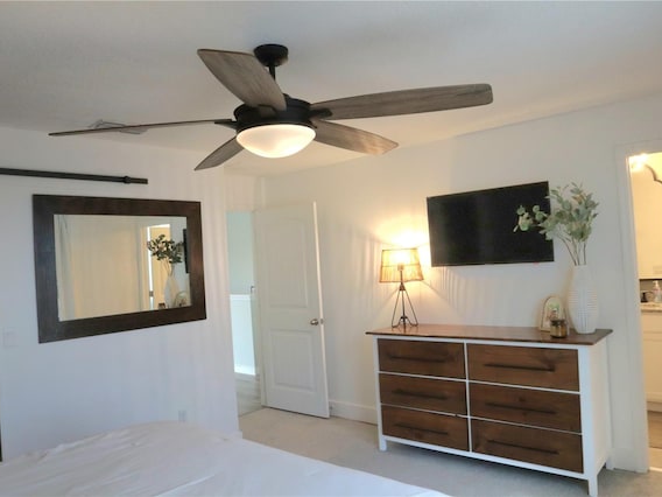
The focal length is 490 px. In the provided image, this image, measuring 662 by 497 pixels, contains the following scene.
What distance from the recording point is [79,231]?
3266mm

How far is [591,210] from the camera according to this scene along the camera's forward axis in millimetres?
3103

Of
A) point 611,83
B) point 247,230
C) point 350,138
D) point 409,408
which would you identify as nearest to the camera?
point 350,138

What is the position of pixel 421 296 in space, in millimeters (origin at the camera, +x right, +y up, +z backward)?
(742, -397, -4028)

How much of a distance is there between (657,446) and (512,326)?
51.1 inches

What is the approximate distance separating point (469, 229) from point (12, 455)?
3288mm

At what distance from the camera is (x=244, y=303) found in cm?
649

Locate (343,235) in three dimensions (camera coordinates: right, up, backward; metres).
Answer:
(0.11, 0.12, -4.57)

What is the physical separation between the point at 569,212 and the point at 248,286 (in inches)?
174

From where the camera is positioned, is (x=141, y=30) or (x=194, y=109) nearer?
(x=141, y=30)

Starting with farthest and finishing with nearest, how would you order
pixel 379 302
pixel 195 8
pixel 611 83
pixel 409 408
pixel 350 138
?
1. pixel 379 302
2. pixel 409 408
3. pixel 611 83
4. pixel 350 138
5. pixel 195 8

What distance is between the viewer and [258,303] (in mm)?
5027

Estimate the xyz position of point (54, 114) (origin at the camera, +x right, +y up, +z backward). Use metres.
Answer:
(-1.58, 0.76, -2.83)

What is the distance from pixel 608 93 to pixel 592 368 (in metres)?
1.65

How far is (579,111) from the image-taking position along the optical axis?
325 cm

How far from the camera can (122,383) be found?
3.40m

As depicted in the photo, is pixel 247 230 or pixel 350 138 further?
pixel 247 230

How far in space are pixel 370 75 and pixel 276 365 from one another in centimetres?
322

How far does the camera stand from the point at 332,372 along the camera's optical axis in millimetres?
4656

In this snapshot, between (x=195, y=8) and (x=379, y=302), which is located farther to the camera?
(x=379, y=302)

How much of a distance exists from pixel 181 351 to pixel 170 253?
0.75 m

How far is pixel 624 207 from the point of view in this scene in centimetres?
309

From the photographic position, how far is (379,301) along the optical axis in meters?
4.30
